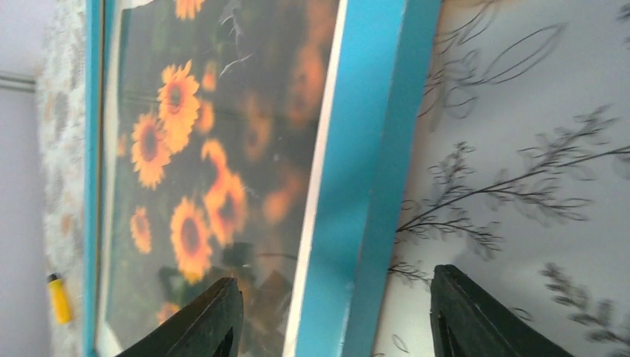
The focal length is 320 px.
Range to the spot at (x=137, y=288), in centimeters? 27.1 centimeters
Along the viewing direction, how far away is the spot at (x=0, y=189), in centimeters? 65.8 centimeters
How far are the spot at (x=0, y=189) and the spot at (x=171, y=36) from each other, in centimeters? 72.0 centimeters
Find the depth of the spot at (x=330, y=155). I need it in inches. 4.2 inches
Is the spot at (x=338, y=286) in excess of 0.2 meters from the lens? no
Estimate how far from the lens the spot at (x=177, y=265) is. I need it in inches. 8.6 inches
